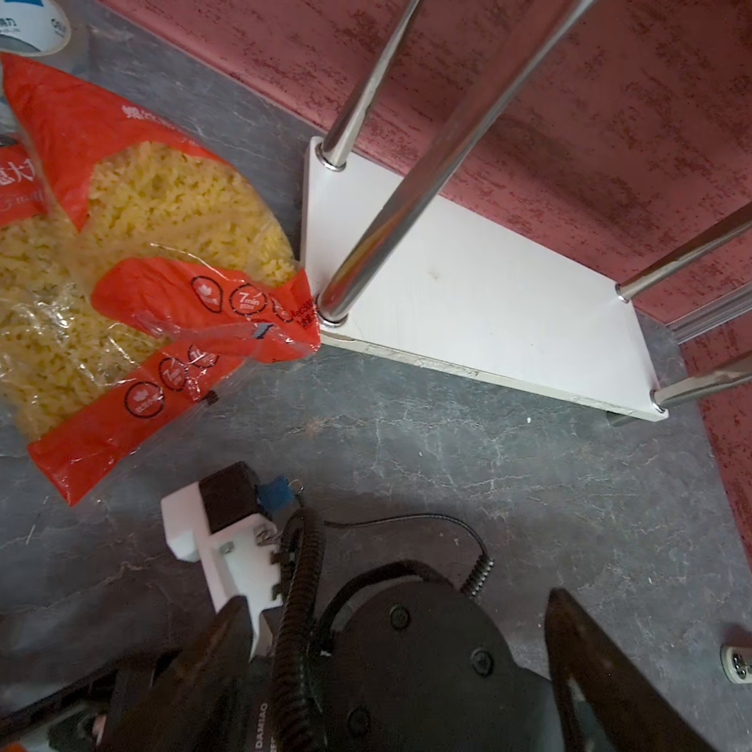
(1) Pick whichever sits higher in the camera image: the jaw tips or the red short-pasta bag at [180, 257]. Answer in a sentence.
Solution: In the camera image, the red short-pasta bag at [180, 257] appears higher than the jaw tips.
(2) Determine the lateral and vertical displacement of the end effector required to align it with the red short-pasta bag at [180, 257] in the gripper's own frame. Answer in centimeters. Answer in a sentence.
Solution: It's 11.6 centimeters to the left and 3.7 centimeters up in the gripper's frame.
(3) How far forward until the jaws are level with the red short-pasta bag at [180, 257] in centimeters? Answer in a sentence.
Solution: It's 17.2 centimeters.
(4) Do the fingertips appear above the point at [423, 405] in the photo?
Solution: No.
